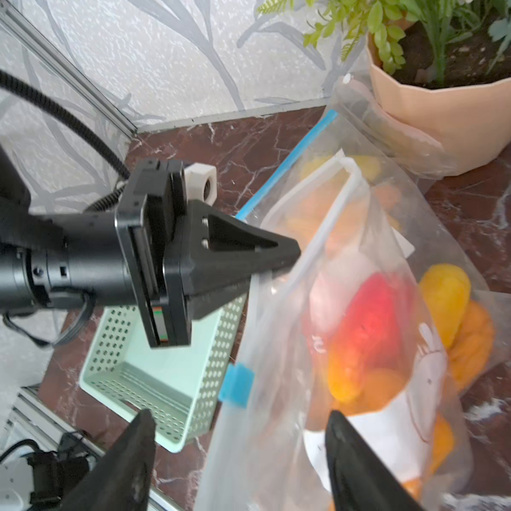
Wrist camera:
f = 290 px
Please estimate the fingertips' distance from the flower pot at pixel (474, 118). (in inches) ~14.5 in
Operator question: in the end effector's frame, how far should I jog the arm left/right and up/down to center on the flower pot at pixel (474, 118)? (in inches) right: 9.6 in / up: 3.0 in
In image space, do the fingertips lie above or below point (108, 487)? above
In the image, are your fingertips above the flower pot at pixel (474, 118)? no
